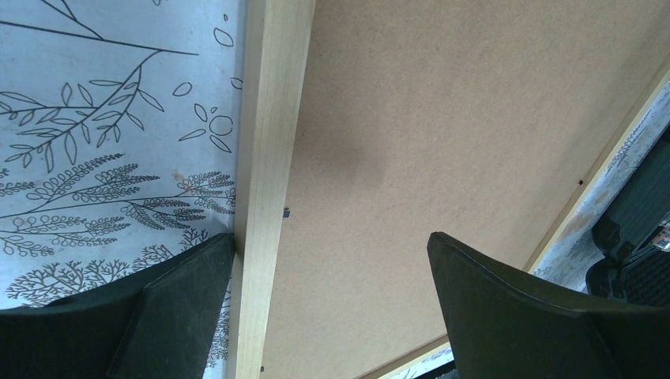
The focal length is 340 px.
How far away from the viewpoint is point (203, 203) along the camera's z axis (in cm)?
13.4

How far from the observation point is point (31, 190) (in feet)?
0.333

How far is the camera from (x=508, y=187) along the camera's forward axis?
246mm

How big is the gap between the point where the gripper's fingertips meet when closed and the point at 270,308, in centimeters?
6.8

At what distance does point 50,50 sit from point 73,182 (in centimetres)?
4.0

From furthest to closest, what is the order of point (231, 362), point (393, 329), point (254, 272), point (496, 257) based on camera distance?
point (496, 257) → point (393, 329) → point (231, 362) → point (254, 272)

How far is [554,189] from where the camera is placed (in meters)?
0.292

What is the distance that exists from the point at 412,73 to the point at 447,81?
0.075ft

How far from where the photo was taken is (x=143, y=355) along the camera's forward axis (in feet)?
0.261

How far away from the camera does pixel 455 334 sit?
117mm

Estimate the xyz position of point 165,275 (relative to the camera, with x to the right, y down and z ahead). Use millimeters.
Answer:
(-47, 23, 93)

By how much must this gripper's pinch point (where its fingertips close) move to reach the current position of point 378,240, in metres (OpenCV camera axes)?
(0.027, 0.009, 0.051)

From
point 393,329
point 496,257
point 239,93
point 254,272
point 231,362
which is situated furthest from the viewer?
point 496,257

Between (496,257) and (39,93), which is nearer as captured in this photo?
(39,93)

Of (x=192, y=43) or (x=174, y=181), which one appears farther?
(x=174, y=181)

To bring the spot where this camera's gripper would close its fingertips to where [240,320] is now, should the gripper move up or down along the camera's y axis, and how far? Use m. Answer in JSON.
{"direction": "down", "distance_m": 0.044}

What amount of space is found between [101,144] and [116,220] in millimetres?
30

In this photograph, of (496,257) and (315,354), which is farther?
(496,257)

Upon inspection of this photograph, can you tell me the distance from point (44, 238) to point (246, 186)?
0.067m

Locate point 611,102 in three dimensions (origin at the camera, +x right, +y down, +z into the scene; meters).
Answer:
(0.208, -0.069, 0.254)

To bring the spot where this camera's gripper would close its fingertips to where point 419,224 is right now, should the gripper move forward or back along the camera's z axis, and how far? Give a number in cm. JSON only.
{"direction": "forward", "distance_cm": 6.4}

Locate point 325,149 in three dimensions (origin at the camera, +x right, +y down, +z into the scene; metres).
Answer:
(-0.005, -0.018, 0.144)

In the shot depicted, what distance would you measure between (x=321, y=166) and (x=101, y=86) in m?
0.082

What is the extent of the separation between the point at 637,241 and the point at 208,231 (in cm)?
52.2

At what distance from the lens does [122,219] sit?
12.1 cm

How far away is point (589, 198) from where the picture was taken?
0.384 meters

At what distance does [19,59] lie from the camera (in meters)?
0.085
